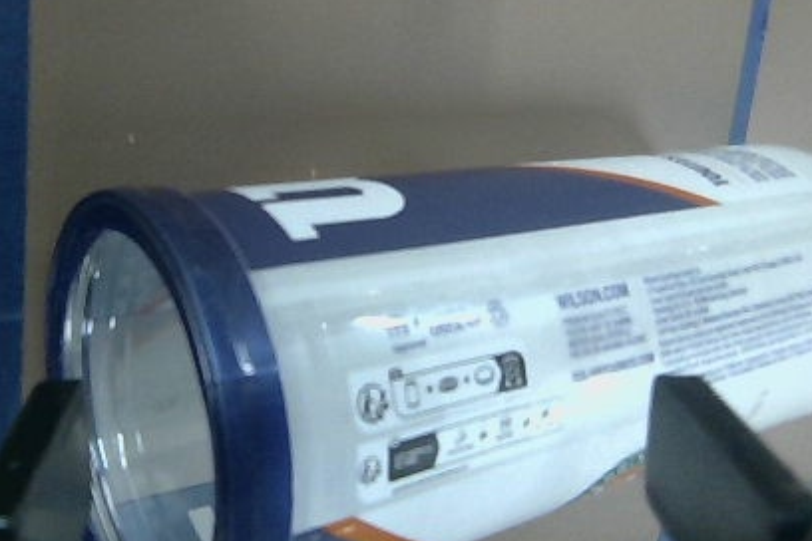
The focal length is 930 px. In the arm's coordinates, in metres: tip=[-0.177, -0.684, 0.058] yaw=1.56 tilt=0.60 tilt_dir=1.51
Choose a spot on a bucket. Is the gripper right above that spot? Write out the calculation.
Bucket: at (502, 359)
Spot straight below the gripper: (365, 401)
Error right in the picture ≈ 0.016 m
Error up in the picture ≈ 0.010 m
Picture right, in the arm's axes = (cos(yaw), sin(yaw)) = (cos(1.56), sin(1.56)) = (0.011, 1.000)
Picture up, in the arm's axes = (-sin(yaw), cos(yaw)) = (-1.000, 0.011)
Move = error right × picture right + error up × picture up = 0.016 × (0.011, 1.000) + 0.010 × (-1.000, 0.011) = (-0.010, 0.016) m
Target = tip + move = (-0.177, -0.684) + (-0.010, 0.016) = (-0.187, -0.668) m
Distance to move = √((-0.010)² + 0.016²) = 0.019 m
Lined up (within 0.02 m)? 0.019 < 0.02, so yes
